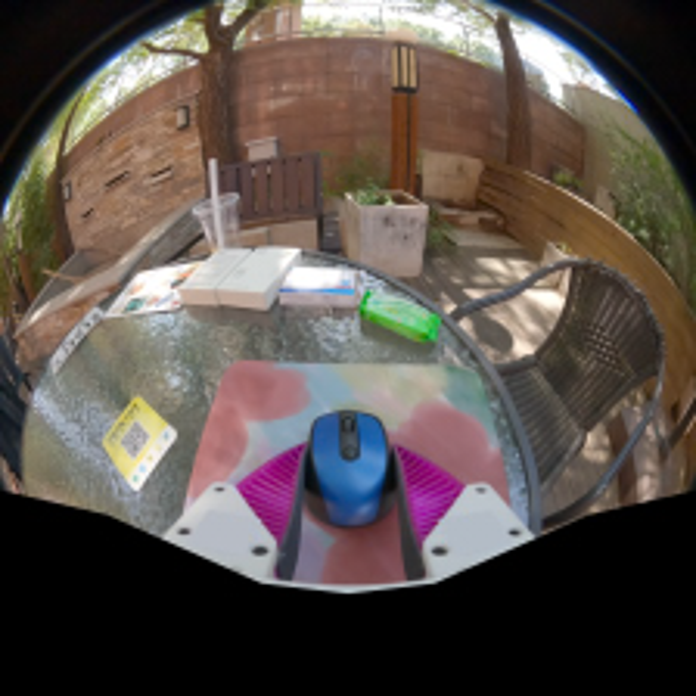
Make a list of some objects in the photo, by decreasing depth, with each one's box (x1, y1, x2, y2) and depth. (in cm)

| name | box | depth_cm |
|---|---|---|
| white stone planter | [541, 242, 572, 295] | 168.7 |
| white stone planter | [342, 190, 429, 277] | 148.9 |
| wooden bench | [221, 152, 323, 242] | 90.1 |
| clear plastic cup | [193, 193, 239, 252] | 37.2 |
| white box | [280, 267, 360, 308] | 33.3 |
| white box | [218, 245, 301, 311] | 33.1 |
| white box | [177, 249, 252, 304] | 33.0 |
| green plastic package | [360, 289, 441, 342] | 28.5 |
| colorful mouse pad | [186, 360, 510, 584] | 22.7 |
| yellow QR code card | [103, 398, 177, 491] | 19.6 |

